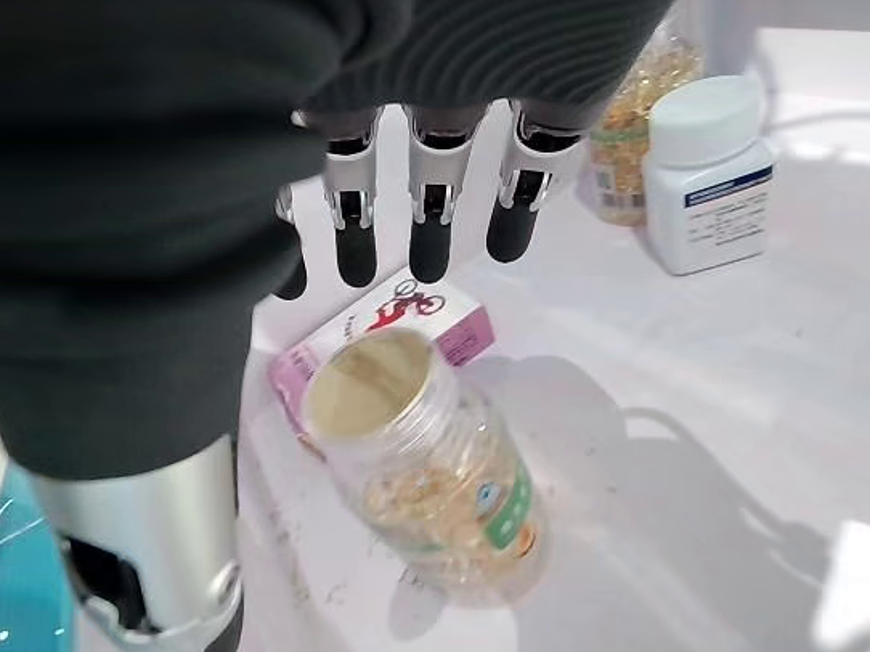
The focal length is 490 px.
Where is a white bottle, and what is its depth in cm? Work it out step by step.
Position in the image: (708, 163)
Edge pixels: (701, 80), (716, 265)
Span in the image = sqrt((716 - 701)^2 + (265 - 80)^2) = 186 px
Physical span: about 7.5 cm
Depth = focal length * physical span / span in the image = 490 * 7.5 / 186 = 19.8 cm
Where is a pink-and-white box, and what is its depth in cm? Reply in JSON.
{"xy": [437, 310], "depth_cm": 24.4}
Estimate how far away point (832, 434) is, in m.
0.159
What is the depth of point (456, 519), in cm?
14.3
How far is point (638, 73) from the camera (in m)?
0.218
